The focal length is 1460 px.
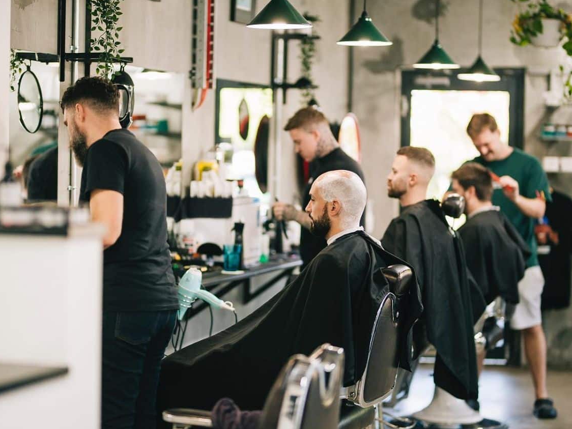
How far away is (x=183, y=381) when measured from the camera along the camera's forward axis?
477cm

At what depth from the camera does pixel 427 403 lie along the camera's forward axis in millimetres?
8326

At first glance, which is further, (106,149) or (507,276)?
(507,276)

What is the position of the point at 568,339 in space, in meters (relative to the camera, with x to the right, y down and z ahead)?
(1.97, 0.87, 10.19)

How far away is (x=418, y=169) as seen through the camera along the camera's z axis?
6.48 metres

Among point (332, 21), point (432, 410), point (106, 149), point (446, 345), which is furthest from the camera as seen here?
point (332, 21)

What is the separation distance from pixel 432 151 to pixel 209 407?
19.9 feet

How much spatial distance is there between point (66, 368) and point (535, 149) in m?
7.67

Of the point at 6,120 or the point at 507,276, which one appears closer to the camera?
the point at 6,120

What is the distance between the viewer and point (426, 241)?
20.8 feet

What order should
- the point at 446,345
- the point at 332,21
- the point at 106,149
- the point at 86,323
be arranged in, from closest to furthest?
the point at 86,323, the point at 106,149, the point at 446,345, the point at 332,21

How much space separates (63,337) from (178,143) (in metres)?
4.21

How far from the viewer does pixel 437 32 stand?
10.3 metres

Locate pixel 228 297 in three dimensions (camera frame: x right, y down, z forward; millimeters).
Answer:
(-311, 450, 7883)

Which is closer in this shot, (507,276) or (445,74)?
(507,276)

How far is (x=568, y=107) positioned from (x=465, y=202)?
2.82 metres

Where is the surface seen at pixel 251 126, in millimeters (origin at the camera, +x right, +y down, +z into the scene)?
(-194, -493, 8244)

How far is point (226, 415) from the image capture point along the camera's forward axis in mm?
3232

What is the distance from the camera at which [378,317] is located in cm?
467

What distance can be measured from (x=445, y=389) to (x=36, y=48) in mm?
2409

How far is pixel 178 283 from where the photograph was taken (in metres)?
5.70

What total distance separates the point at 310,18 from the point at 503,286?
2423 millimetres

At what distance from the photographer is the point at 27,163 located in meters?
5.21
